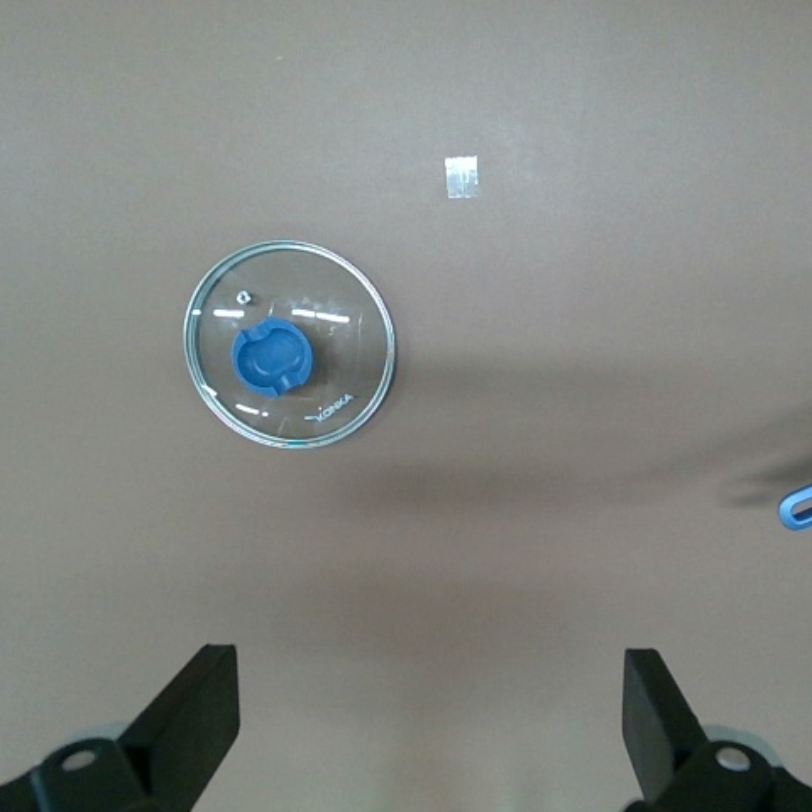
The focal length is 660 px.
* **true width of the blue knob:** 6 centimeters.
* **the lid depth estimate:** 49 centimeters.
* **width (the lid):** 17 centimeters.
